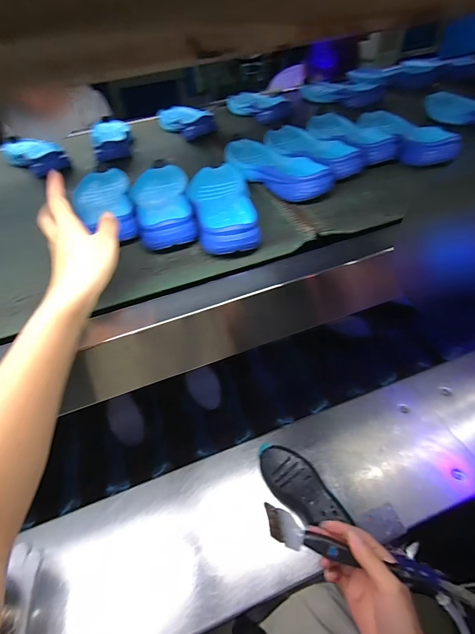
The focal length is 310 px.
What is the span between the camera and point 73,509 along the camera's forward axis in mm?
621

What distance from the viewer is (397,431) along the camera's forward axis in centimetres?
65.1

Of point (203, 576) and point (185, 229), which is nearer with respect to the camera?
point (185, 229)

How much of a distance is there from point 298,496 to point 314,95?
96.9 centimetres

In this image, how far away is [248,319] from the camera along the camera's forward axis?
76.3 centimetres

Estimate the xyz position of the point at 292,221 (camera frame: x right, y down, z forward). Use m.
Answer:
(0.078, -0.135, 0.443)

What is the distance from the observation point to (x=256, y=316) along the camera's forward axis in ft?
2.48

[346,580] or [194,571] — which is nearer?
[346,580]

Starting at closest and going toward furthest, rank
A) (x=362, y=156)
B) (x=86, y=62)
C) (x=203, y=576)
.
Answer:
(x=86, y=62), (x=362, y=156), (x=203, y=576)

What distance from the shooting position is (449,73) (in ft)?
2.75

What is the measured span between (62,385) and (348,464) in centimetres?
55.4

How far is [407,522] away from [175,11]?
70.0 centimetres

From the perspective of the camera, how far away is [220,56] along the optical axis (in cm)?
10.7

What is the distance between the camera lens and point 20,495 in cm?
22.9

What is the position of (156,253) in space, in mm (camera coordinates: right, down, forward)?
(-107, -84, 413)

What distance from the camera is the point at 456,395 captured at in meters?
0.70

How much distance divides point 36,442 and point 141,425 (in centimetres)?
50.5

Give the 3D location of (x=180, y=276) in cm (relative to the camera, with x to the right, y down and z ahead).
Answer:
(-7.3, -5.1, 39.9)

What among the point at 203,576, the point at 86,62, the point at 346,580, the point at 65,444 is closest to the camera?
the point at 86,62

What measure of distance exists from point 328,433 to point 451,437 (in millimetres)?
246

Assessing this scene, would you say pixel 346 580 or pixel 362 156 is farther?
pixel 362 156

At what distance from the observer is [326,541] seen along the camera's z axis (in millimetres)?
336

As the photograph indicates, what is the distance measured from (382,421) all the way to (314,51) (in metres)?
1.18
